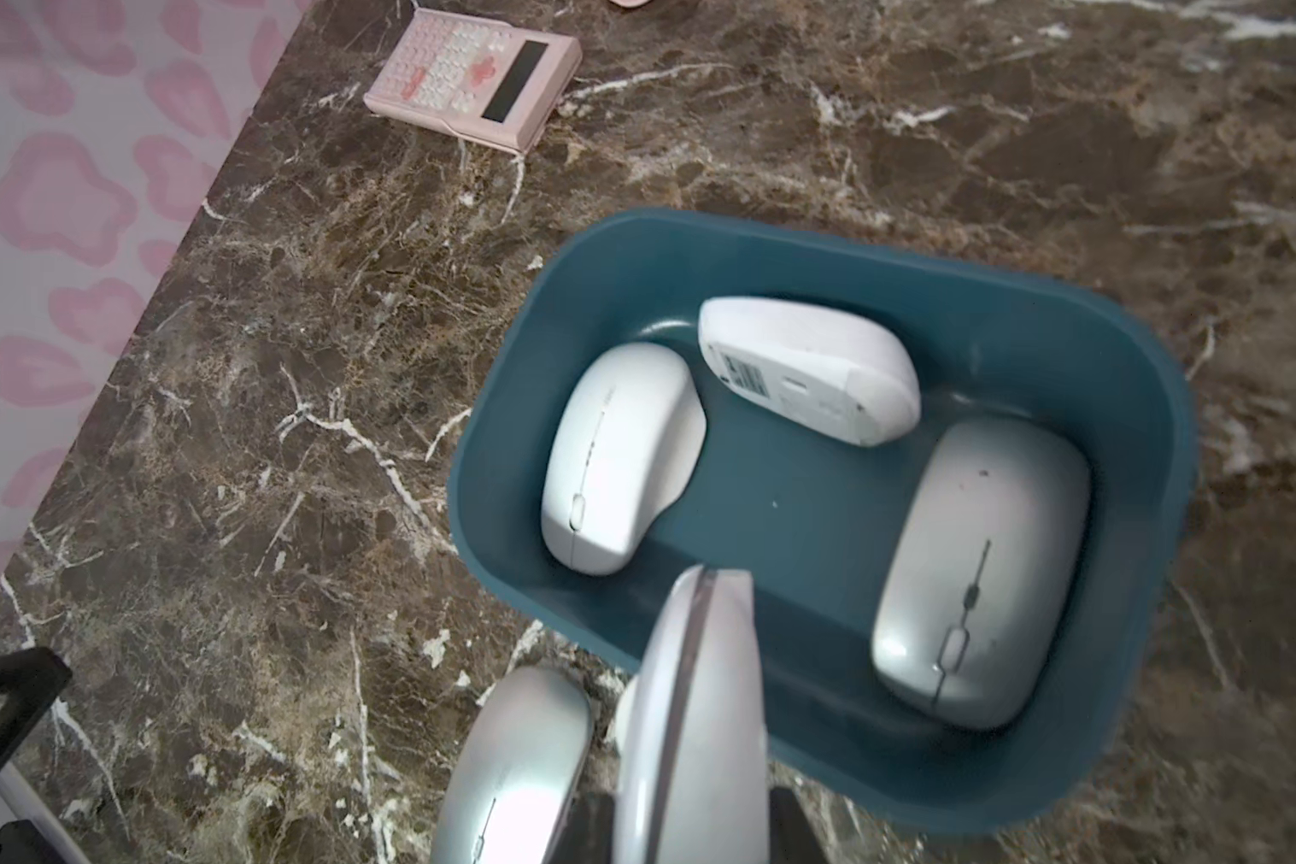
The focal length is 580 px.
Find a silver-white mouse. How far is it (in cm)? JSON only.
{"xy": [698, 675], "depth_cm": 7.5}
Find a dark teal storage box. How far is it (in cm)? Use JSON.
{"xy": [1133, 428], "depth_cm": 18.6}
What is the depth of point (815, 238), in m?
0.216
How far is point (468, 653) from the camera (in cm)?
29.9
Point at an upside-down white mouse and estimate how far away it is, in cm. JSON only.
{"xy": [812, 375], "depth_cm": 21.9}
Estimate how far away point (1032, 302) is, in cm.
18.9
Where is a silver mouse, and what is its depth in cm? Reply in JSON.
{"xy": [981, 569], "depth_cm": 20.5}
